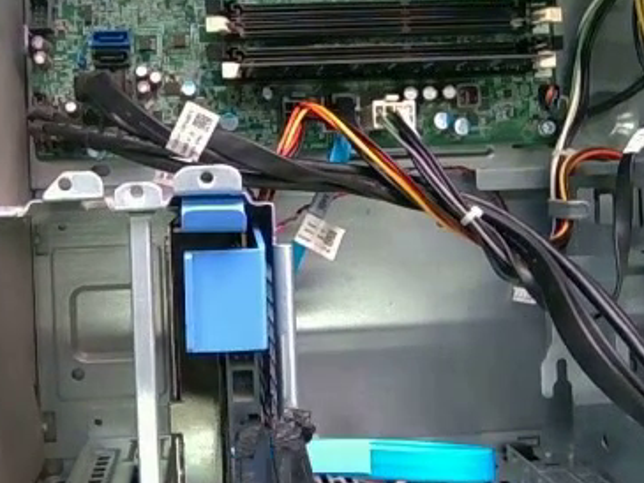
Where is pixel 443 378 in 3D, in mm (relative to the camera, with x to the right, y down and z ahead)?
(58, 66, 358)

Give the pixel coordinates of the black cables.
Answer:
(124, 129)

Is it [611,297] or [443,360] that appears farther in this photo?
[443,360]

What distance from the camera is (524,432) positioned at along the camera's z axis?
0.366 m

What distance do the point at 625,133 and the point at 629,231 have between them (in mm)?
93

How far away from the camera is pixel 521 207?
350mm

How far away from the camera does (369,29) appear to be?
0.313m

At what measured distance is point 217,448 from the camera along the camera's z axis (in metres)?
0.186

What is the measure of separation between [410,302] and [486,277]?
0.131 feet

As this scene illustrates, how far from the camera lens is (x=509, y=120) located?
1.107ft

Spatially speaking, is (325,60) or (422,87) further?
(422,87)

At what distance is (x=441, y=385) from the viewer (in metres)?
0.358

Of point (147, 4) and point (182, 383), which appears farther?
point (147, 4)

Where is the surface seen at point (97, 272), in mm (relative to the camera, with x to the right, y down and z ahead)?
(-106, 15, 321)

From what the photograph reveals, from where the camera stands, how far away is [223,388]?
18.6 cm

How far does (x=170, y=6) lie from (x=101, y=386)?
180 mm

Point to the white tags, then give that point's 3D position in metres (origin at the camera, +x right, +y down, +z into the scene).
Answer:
(193, 129), at (-0.046, -0.040, 0.243)

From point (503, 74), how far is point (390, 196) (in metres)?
0.101

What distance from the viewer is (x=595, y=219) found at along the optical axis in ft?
1.017
